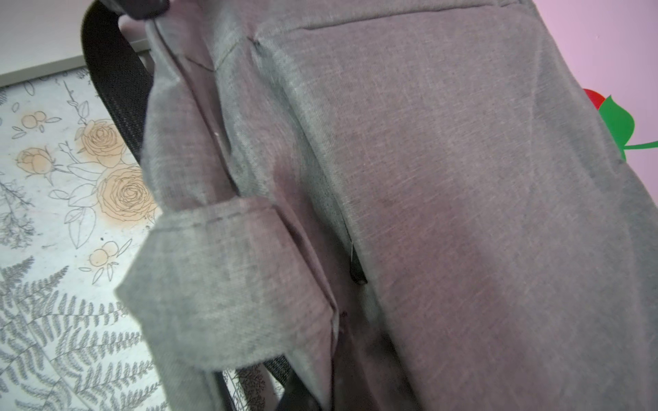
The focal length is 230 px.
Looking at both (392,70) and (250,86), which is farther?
(392,70)

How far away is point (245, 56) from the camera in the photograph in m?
0.096

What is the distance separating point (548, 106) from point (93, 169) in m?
0.330

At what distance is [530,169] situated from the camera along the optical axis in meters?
0.150

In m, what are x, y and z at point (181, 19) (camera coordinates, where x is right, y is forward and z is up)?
(-0.061, 0.097, 0.072)

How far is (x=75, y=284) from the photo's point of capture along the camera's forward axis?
0.149m

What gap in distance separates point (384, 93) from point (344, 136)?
3.2 centimetres

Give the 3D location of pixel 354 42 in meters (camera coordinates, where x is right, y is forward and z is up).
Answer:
(0.014, 0.111, 0.072)

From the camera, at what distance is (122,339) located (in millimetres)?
152

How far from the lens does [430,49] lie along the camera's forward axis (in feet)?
0.432

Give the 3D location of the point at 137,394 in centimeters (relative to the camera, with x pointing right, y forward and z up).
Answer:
(-12.2, 15.0, -11.7)

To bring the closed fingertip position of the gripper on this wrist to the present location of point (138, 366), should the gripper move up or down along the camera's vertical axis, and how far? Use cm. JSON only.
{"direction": "down", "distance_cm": 5.1}

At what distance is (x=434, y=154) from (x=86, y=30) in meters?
0.182

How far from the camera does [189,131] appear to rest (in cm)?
8.2

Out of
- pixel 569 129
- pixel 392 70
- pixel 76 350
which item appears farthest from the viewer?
pixel 569 129

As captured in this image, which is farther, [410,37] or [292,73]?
[410,37]

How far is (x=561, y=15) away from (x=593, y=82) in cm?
9.7

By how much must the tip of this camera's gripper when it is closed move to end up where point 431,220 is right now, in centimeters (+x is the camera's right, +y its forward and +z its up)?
(5.4, 2.3, 4.2)

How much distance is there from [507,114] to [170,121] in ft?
0.623

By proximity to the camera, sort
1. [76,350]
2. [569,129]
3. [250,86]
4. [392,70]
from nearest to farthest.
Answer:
[250,86] < [392,70] < [76,350] < [569,129]

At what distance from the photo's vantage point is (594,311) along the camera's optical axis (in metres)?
0.137

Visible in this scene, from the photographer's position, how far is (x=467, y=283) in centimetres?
11.8

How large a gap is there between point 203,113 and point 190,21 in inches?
1.70

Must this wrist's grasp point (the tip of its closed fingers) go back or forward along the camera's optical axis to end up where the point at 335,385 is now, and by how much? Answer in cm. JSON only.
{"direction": "back", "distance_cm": 3.3}

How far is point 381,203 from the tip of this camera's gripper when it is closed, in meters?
0.058

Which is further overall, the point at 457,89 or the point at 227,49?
the point at 457,89

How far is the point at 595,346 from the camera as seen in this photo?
0.132 m
